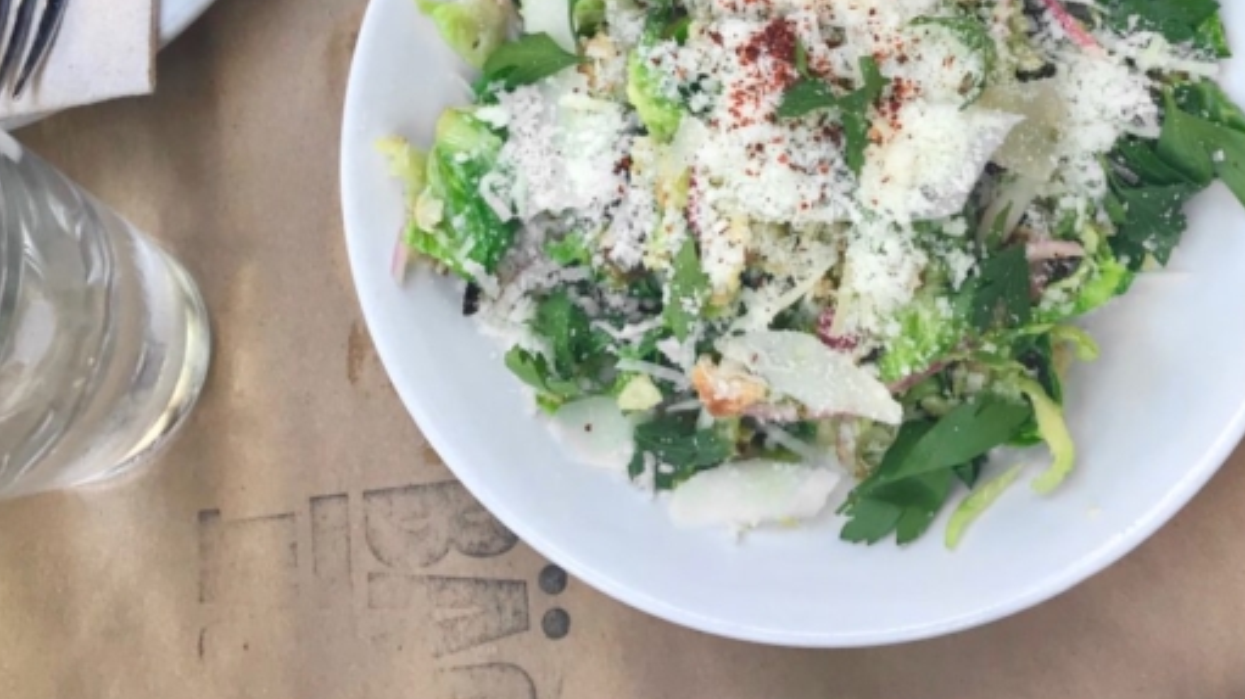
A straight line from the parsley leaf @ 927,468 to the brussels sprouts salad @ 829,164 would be 2.9 inches long.
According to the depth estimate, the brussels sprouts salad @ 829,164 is 14.9 inches from the camera.
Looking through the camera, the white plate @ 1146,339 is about 15.8 inches away.
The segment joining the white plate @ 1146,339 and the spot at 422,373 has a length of 6.7 inches.
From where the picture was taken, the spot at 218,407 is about 18.4 inches away.
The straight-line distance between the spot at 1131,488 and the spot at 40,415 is 10.0 inches.
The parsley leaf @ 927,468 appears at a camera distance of 15.3 inches.
